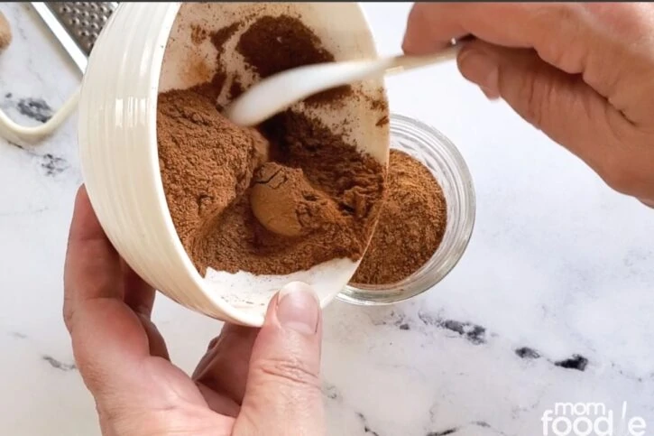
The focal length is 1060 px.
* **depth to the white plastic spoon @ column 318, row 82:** 15.3 in.
